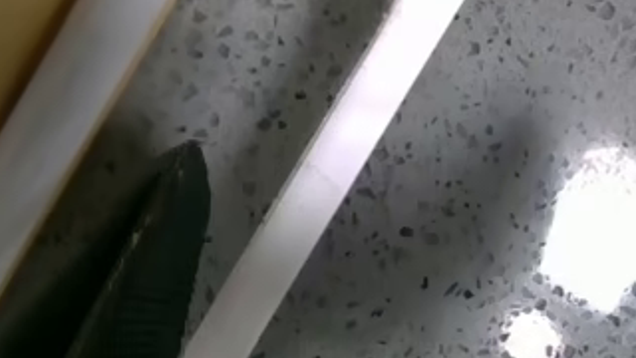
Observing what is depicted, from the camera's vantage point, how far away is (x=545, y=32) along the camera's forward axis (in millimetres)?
159

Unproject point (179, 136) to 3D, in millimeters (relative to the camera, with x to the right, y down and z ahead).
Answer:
(-34, -11, 166)

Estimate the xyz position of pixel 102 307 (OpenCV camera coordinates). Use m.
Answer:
(-0.026, 0.016, 0.083)

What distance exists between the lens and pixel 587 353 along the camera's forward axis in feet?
0.541

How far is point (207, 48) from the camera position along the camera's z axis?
0.164 meters

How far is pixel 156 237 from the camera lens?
98 mm

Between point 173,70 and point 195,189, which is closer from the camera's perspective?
point 195,189

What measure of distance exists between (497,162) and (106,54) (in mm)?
95

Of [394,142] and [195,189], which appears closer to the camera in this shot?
[195,189]

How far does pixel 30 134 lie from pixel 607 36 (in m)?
0.135

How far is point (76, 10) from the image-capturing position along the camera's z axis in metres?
0.117

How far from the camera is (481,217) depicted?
164 millimetres

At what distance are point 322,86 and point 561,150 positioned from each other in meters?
0.064

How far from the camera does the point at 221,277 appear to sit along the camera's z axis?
0.167 meters

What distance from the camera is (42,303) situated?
8.4 centimetres

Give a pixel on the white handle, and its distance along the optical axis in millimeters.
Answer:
[366, 66], 122 millimeters

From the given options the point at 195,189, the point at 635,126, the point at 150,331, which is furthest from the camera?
the point at 635,126

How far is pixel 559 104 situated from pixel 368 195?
0.180 ft
